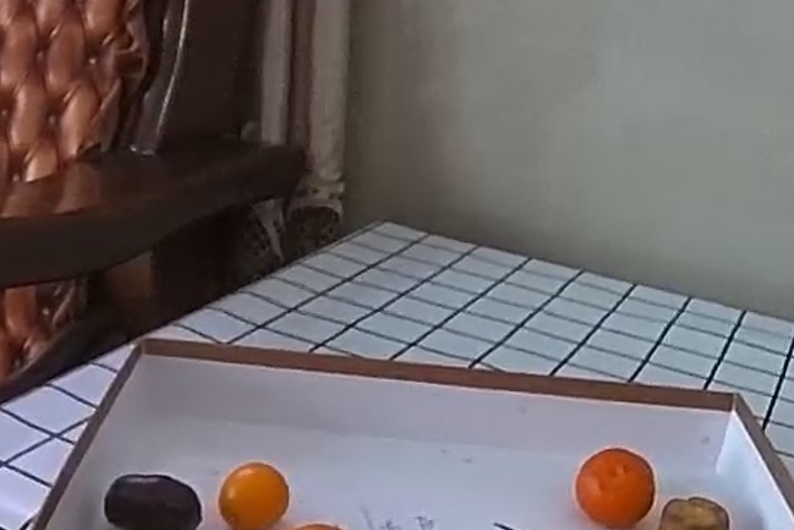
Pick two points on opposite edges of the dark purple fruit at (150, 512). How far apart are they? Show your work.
True span ≈ 4.2 cm
Endpoints: (104, 512), (201, 512)
Span in the image = 201 − 104 = 97 px
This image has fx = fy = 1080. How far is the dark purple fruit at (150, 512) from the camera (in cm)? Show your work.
Depth = focal length × true span ÷ span in the image = 1080 × 4.2 ÷ 97 = 46.8 cm
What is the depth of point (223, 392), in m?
0.575
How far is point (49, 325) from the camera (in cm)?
88.0
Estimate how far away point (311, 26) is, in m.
0.937
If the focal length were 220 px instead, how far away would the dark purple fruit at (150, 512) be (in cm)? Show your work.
Depth = focal length × true span ÷ span in the image = 220 × 4.2 ÷ 97 = 9.5 cm
